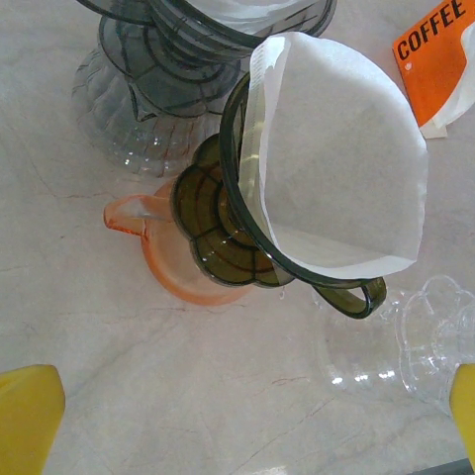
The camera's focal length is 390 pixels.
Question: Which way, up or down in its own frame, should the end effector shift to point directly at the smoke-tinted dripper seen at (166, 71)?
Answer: In gripper coordinates, pointing straight at the smoke-tinted dripper seen at (166, 71) requires the gripper to move up.

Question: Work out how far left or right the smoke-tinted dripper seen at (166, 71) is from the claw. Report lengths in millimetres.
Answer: It comes to 49 millimetres to the left.

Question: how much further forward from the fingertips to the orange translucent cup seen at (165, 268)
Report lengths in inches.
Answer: Around 7.1 inches forward.

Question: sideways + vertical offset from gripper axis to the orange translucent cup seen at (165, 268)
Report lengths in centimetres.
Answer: The in-plane displacement from the gripper axis to the orange translucent cup seen at (165, 268) amounts to 6.5 centimetres to the left and 7.3 centimetres down.

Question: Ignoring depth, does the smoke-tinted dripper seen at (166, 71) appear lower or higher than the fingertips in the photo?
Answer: In the photo, the smoke-tinted dripper seen at (166, 71) appears higher than the fingertips.

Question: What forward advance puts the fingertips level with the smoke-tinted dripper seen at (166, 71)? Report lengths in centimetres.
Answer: About 16.7 centimetres, forward only.

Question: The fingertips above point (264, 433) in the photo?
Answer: Yes.

